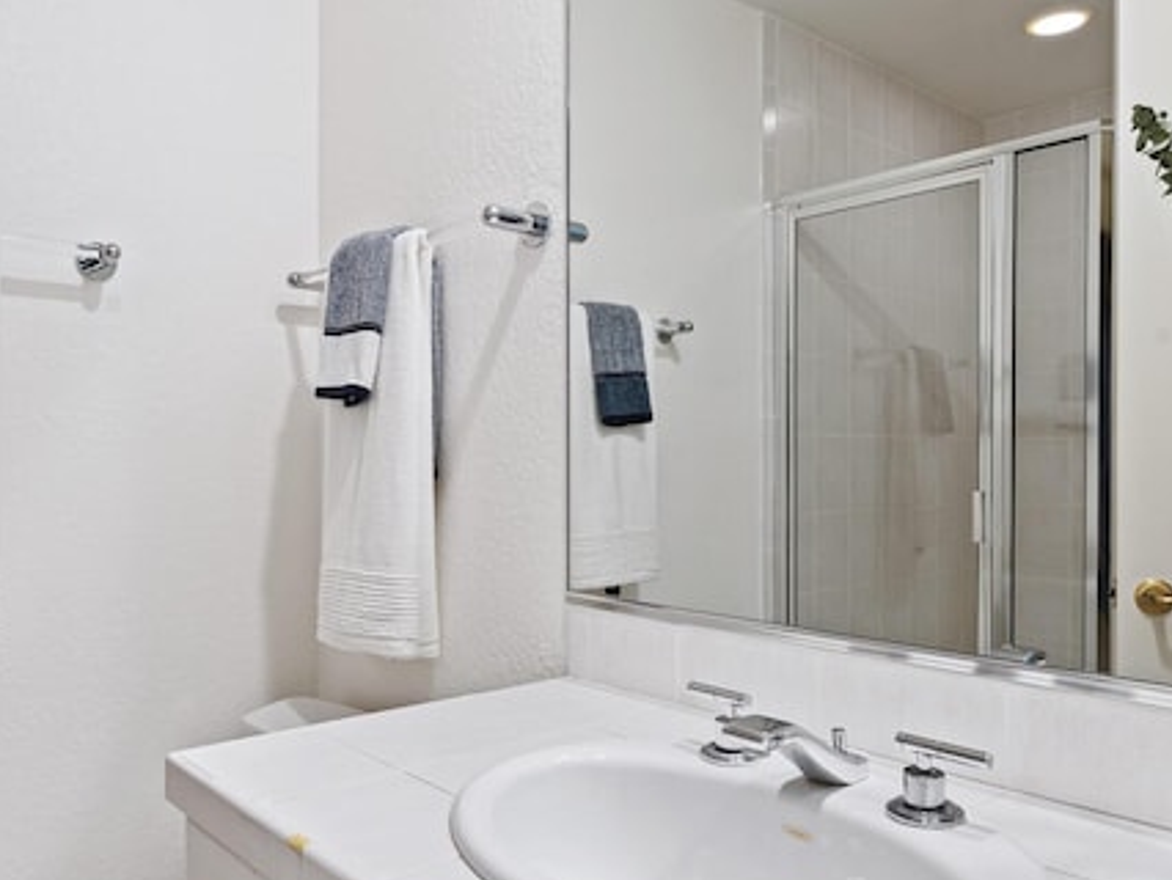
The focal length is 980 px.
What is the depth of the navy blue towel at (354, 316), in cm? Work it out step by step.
Edge pixels: (377, 230), (343, 405)
Physical size ≈ 27.2 cm
Size in pixels = √((377 - 343)² + (405 - 230)²) = 178 px
Distance from the camera = focal length · physical size / size in pixels = 980 · 27.2 / 178 = 149.8 cm
